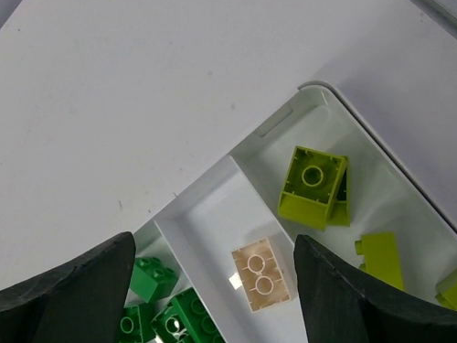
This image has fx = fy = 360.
the single peach brick located at (260, 274) size along longest axis	4.5 cm
depth at the single peach brick located at (260, 274)	25.9 cm
object width the single peach brick located at (260, 274)	2.9 cm
